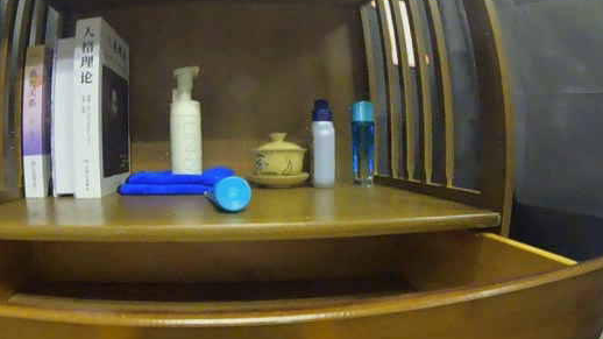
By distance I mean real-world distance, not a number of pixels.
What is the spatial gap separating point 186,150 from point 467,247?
1.234 feet

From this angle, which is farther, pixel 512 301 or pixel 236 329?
pixel 512 301

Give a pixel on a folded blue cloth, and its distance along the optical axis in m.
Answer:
(171,183), 0.457 m

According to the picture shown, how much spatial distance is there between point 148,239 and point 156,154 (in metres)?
0.36

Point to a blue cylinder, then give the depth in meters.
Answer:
(229, 192), 0.323 meters

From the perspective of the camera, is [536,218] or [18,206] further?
[536,218]

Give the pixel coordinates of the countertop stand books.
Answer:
[82, 110]

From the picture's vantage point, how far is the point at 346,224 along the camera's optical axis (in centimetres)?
29.1

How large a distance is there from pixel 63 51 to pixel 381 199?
1.460 feet

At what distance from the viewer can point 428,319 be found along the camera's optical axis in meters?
0.15

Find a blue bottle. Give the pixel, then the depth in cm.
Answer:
(363, 142), 57.1 cm

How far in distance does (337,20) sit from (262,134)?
0.910 feet

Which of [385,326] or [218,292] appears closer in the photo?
[385,326]

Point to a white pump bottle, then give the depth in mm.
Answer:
[185,125], 502 mm

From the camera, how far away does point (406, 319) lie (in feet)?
0.48

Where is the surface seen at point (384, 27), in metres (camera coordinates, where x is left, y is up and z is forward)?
(-0.140, 0.254, 0.553)

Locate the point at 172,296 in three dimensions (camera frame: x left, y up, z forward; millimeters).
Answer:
(146, -169, 402)

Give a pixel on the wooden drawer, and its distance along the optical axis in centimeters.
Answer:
[204, 337], 12.8 centimeters

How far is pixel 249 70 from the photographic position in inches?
24.32

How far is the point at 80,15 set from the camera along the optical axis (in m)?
0.54

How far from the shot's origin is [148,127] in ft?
1.93

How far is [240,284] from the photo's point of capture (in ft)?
1.47

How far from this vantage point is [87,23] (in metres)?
0.40
